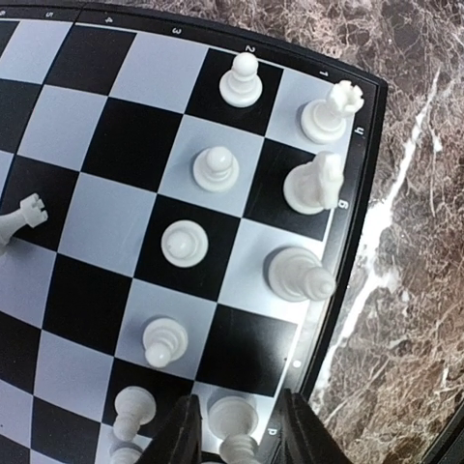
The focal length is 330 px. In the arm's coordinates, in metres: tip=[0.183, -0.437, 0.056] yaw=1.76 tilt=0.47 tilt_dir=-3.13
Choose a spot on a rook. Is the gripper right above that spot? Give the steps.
Rook: pixel (0, 227)
Going straight down, the gripper lands at: (235, 380)
Offset right in the picture ≈ -0.085 m
Offset up in the picture ≈ 0.058 m
Picture right, in the arm's axes = (cos(yaw), sin(yaw)) = (cos(1.76), sin(1.76)) = (-0.188, 0.982)
Picture up, in the arm's axes = (-sin(yaw), cos(yaw)) = (-0.982, -0.188)
Move = offset right * picture right + offset up * picture up = -0.085 * (-0.188, 0.982) + 0.058 * (-0.982, -0.188) = (-0.041, -0.094) m
New position = tip + move = (0.183, -0.437) + (-0.041, -0.094) = (0.142, -0.531) m
Distance to move = sqrt((-0.041)^2 + (-0.094)^2) = 0.103 m
Lined up (within 0.02 m)? 0.103 >= 0.02, so no
